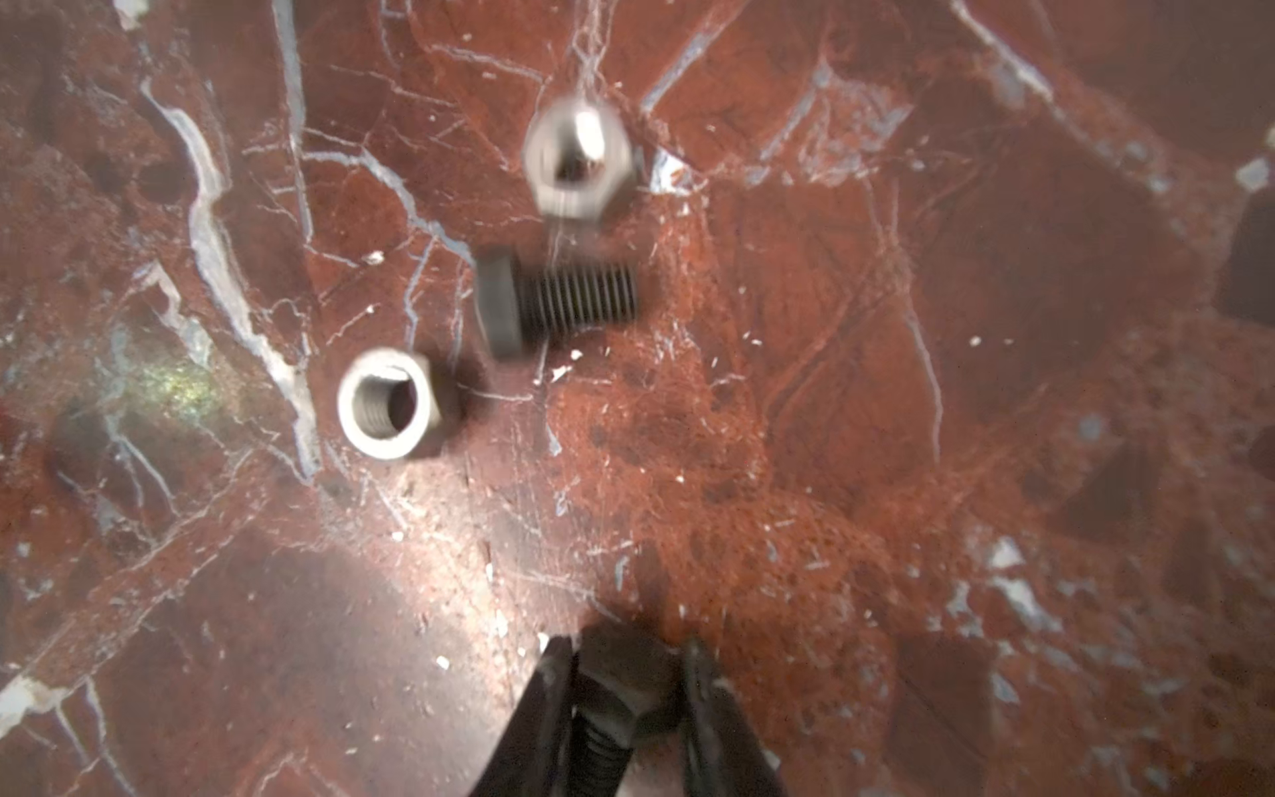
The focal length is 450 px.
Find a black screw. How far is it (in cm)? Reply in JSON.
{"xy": [528, 308], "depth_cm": 10.4}
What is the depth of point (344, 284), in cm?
12.1
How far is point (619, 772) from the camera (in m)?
0.088
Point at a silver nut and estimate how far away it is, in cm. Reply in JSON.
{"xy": [578, 151], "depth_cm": 11.3}
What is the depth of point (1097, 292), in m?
0.095
